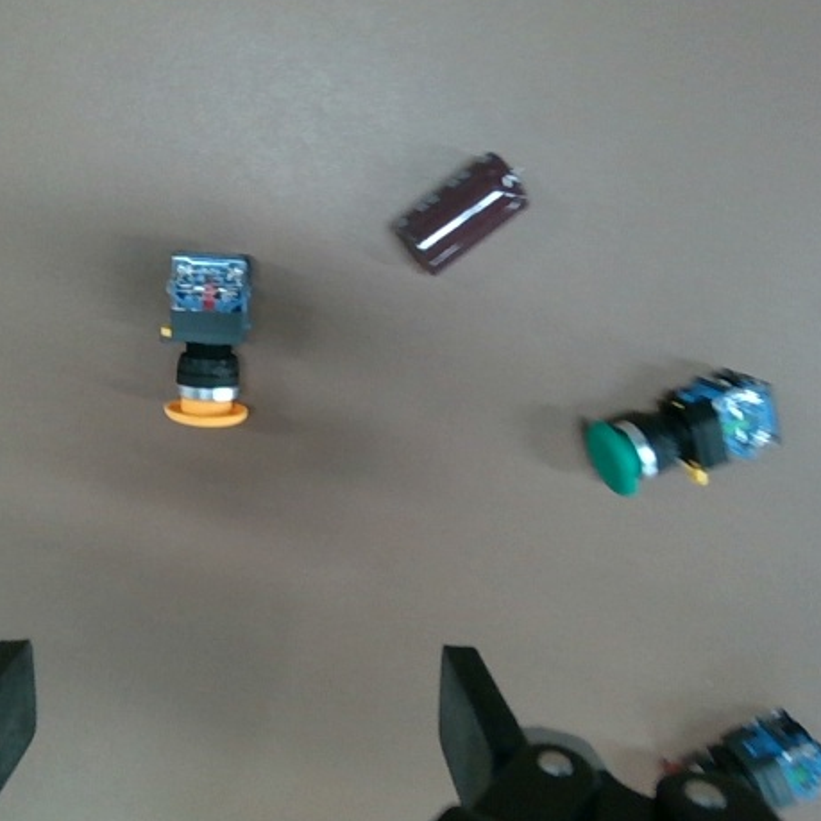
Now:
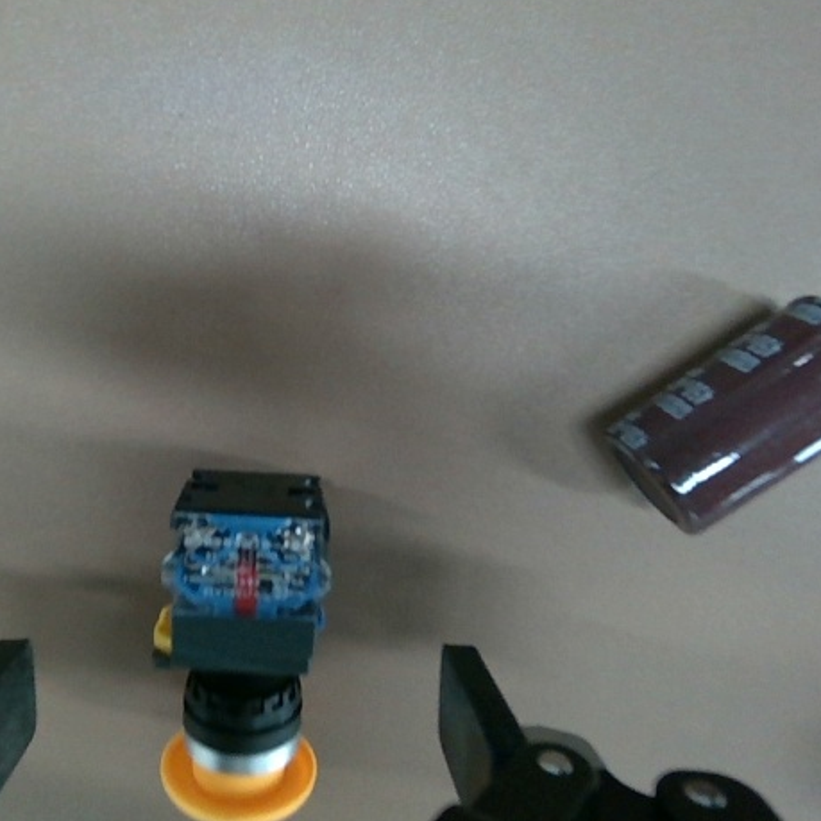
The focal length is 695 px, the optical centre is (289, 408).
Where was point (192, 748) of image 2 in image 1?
[181, 389]
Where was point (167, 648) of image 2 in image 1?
[168, 335]
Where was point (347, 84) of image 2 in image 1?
[261, 42]
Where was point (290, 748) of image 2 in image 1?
[233, 392]
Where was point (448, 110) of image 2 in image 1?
[312, 55]
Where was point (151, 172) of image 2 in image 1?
[161, 86]
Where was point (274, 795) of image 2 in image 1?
[223, 415]
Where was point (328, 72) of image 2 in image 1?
[251, 35]
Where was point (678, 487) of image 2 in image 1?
[421, 246]
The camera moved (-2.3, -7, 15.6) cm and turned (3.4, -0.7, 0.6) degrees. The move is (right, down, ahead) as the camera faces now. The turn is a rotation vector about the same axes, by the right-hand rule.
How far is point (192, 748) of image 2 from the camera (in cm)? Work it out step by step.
In image 1: (181, 389)
Lens distortion: small
Corrected for the turn = (181, 389) rotated by (-3.4, 0.7, -0.6) degrees = (190, 431)
Shift in y = 431 − 748 = -317 px
Pixels from centre = 431 − 408 = 23 px
Depth = (focal length × move down − pixels from centre × move ahead) ÷ shift = (695 × (-7) − 23 × 15.6) ÷ (-317) = (-4865 − 358.8) ÷ (-317) = -5223.8 ÷ (-317) = 16.5 cm
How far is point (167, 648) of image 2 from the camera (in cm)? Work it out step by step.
In image 1: (168, 335)
Lens distortion: small
Corrected for the turn = (168, 335) rotated by (-3.4, 0.7, -0.6) degrees = (177, 378)
Shift in y = 378 − 648 = -270 px
Pixels from centre = 378 − 408 = -30 px
Depth = (focal length × move down − pixels from centre × move ahead) ÷ shift = (695 × (-7) − (-30) × 15.6) ÷ (-270) = (-4865 − (-468)) ÷ (-270) = -4397 ÷ (-270) = 16.3 cm
